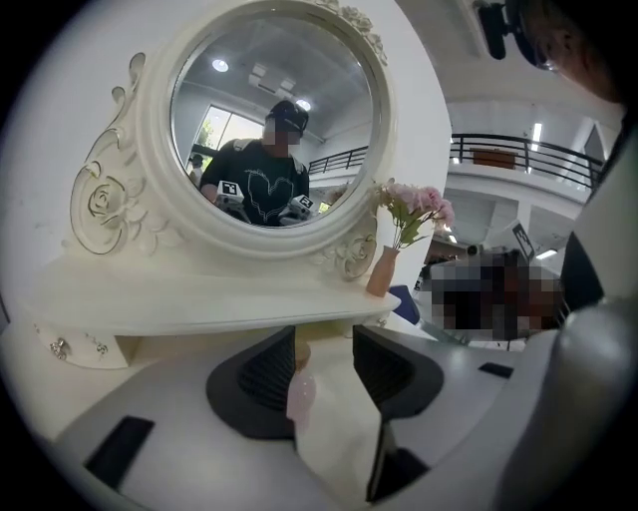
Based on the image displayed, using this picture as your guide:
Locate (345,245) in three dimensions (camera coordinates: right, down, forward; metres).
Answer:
(0.062, -0.023, 0.373)

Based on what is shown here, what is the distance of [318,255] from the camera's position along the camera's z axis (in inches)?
13.21

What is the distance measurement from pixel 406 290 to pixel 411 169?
2.062ft

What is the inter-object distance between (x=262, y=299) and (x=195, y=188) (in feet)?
0.645

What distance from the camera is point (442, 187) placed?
2.523ft

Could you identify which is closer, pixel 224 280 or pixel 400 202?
pixel 224 280

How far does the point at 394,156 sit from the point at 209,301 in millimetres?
535

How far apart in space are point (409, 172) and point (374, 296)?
0.448 metres

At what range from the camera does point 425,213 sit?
0.910 ft

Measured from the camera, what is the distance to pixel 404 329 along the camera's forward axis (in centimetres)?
41.1

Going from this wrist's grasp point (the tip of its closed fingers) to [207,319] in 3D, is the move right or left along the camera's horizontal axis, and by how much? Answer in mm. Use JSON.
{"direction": "left", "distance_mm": 133}

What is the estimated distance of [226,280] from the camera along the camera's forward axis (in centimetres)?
22.9

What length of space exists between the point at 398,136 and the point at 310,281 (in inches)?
19.31

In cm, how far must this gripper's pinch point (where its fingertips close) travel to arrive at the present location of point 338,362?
20.2

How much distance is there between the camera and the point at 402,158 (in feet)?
1.320

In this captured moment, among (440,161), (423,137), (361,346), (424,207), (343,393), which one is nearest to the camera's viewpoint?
(361,346)

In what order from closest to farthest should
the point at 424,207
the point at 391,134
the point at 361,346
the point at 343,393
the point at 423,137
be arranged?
the point at 361,346 < the point at 343,393 < the point at 424,207 < the point at 391,134 < the point at 423,137

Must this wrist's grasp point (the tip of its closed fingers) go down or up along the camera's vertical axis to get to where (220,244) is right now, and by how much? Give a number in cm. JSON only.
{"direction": "up", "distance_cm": 6.9}

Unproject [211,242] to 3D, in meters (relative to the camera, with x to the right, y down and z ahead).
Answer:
(-0.163, -0.018, 0.196)

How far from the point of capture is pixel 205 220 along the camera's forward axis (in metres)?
0.180

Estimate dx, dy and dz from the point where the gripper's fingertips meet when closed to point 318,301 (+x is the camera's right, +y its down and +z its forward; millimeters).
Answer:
(-12, 33, 154)

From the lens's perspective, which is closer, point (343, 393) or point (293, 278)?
point (343, 393)

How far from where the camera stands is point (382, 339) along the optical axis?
70 millimetres

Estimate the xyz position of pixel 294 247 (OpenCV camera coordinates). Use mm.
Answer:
(-49, -13, 278)

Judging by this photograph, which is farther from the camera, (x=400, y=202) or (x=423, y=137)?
(x=423, y=137)

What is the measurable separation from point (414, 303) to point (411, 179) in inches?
28.08

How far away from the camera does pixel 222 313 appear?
0.506 ft
